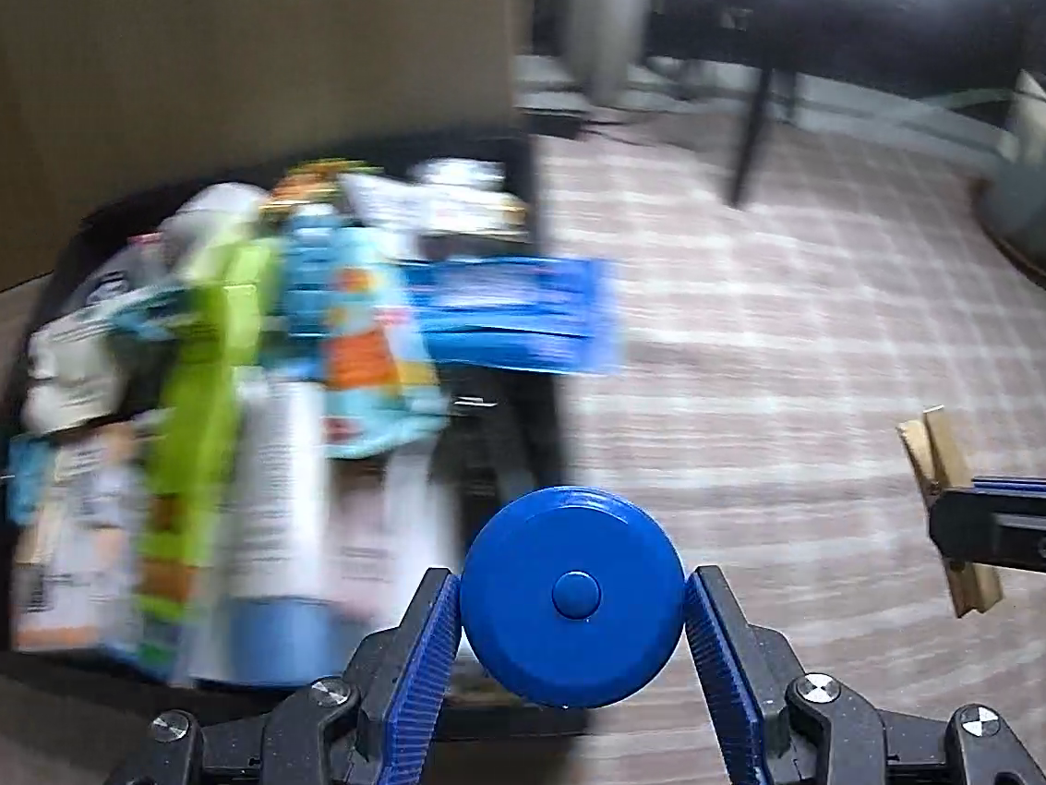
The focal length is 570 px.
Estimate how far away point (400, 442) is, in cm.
19.4
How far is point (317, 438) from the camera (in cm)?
19.2
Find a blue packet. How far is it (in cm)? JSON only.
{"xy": [498, 312], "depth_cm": 22.5}
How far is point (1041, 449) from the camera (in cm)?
28.5
